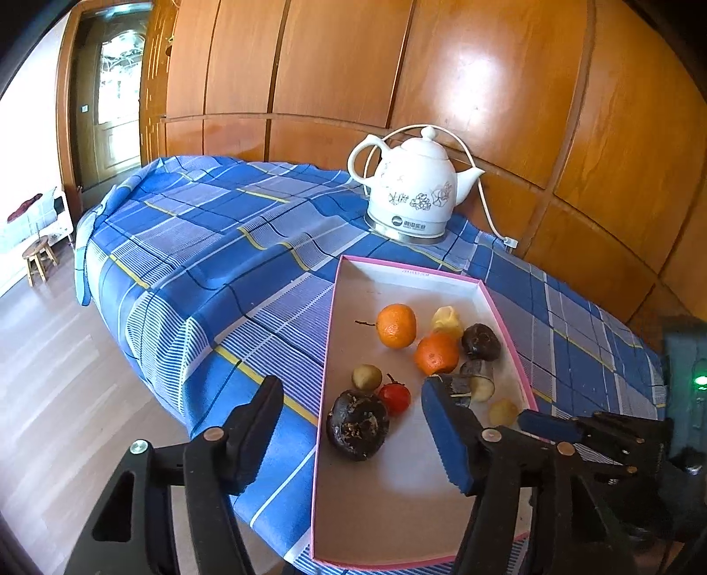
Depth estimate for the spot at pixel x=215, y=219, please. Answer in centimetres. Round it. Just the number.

42

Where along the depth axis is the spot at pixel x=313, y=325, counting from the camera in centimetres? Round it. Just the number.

27

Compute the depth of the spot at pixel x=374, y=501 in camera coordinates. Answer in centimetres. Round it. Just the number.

15

